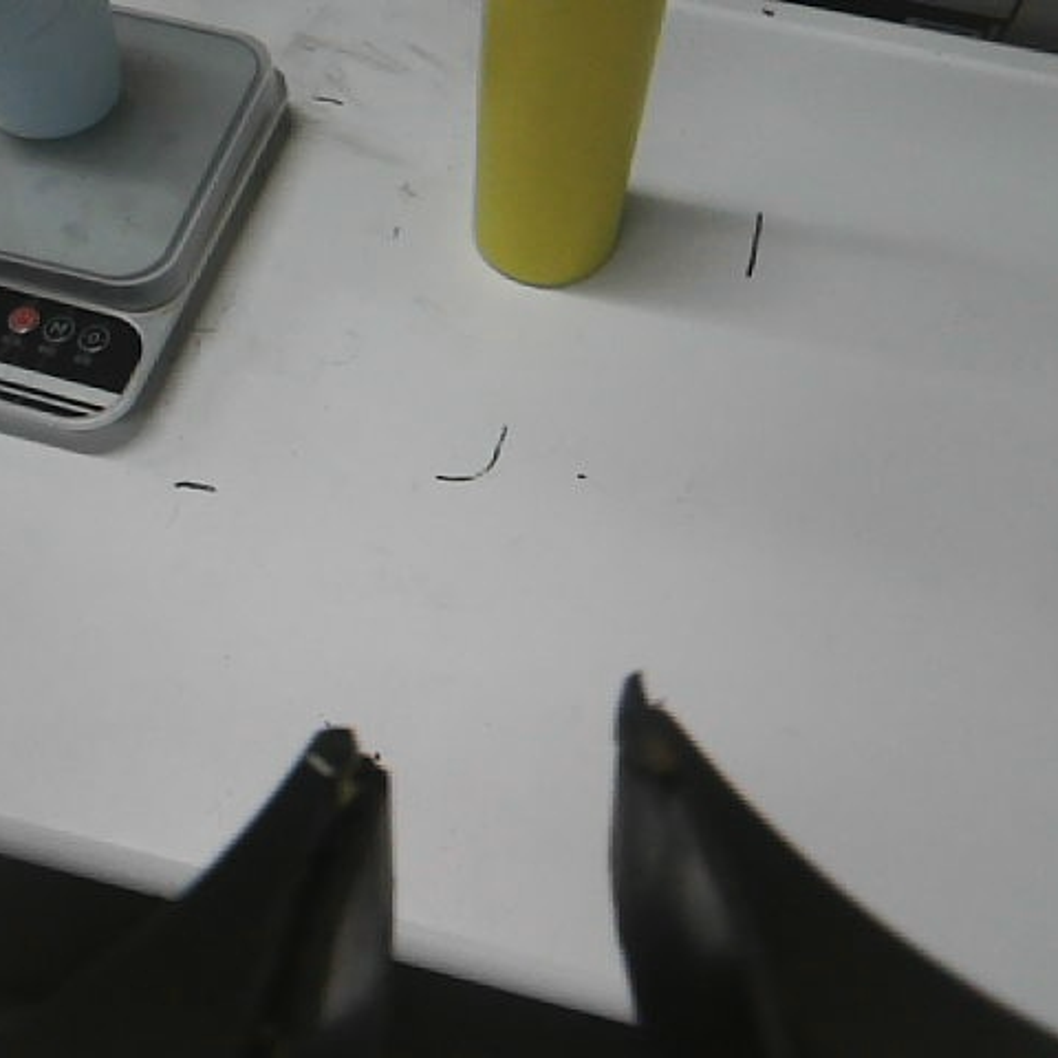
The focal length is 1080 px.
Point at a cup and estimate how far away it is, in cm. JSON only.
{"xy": [563, 76], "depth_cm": 34.4}
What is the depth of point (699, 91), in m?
0.529
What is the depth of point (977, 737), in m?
0.376
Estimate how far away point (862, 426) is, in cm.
43.9
